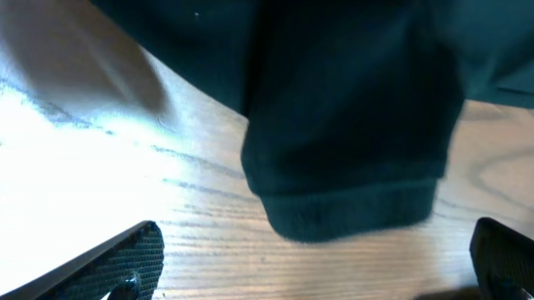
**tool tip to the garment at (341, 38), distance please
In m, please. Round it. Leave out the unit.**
0.06

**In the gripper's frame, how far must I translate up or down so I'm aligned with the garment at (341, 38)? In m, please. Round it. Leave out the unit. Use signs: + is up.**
0.05

